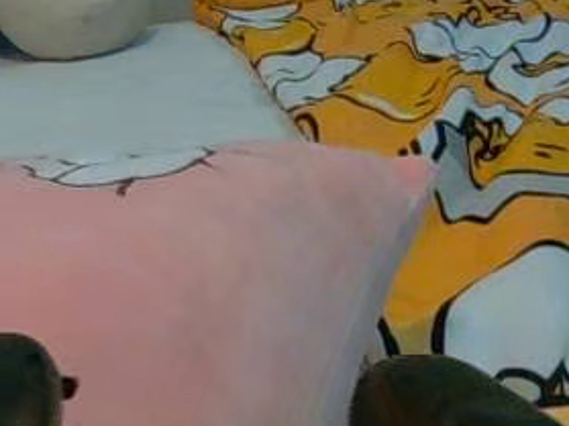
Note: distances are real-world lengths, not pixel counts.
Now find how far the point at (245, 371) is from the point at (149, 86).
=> About 0.674 m
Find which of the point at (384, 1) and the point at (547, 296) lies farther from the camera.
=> The point at (384, 1)
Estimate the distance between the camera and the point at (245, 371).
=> About 0.202 m
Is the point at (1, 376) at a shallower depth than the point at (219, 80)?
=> Yes
